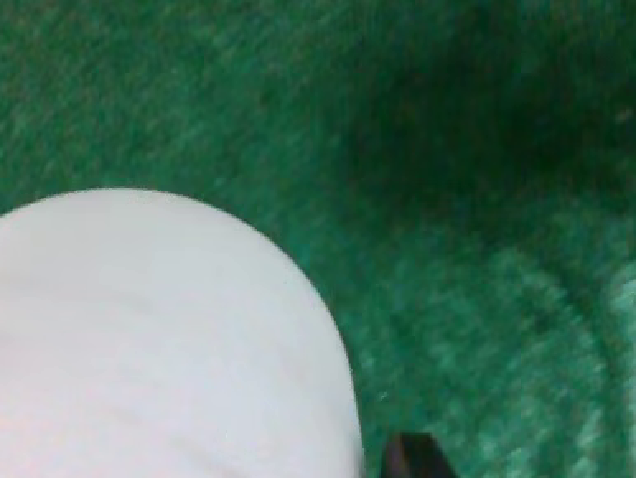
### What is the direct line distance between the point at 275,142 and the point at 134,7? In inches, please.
Around 2.2 inches.

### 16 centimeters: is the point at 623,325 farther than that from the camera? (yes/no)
yes

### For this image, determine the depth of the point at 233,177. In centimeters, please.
That's 29.3 centimeters.

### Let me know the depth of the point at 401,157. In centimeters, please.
Its depth is about 29.2 centimeters.

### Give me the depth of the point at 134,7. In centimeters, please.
About 28.6 centimeters.

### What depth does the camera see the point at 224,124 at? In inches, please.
About 11.5 inches.

